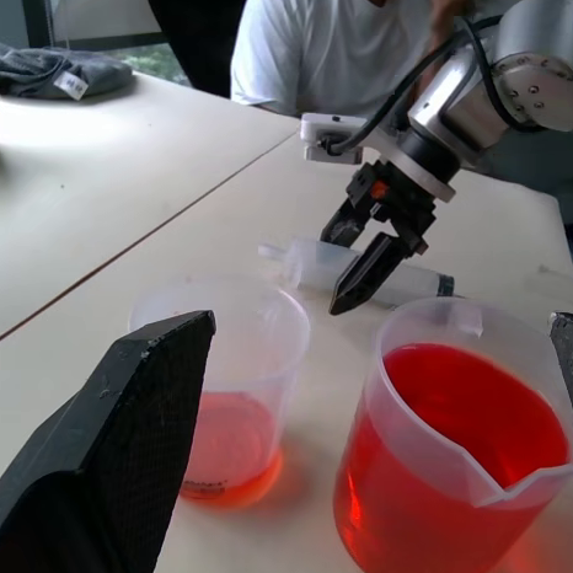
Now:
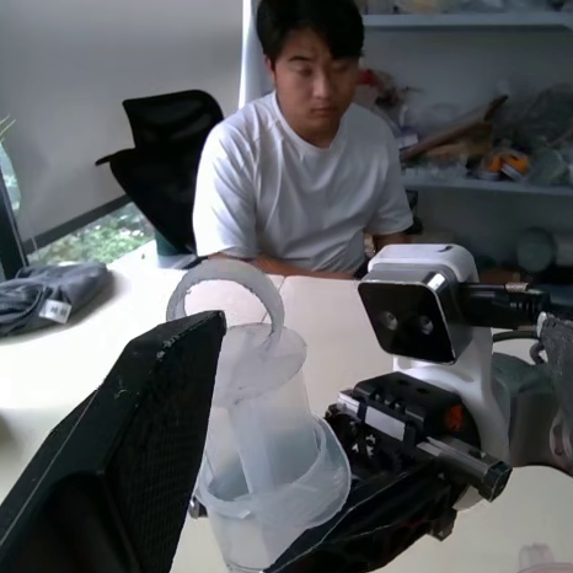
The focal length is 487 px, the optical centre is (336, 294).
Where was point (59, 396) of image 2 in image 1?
[58, 151]
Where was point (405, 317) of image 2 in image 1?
moved
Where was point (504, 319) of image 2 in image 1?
moved
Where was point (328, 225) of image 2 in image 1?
[367, 99]
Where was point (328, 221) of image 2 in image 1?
[368, 94]
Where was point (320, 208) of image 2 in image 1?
[364, 77]
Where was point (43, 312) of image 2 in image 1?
[59, 82]
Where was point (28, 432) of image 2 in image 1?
[21, 168]
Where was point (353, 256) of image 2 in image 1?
hidden
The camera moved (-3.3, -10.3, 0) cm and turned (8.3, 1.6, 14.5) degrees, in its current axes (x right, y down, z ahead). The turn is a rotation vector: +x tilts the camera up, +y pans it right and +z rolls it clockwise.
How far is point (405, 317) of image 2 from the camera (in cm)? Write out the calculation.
In image 1: it moved, so can't triangulate
Depth ≈ 20.5 cm
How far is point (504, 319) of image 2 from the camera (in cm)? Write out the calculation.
In image 1: it moved, so can't triangulate
Depth ≈ 18.5 cm
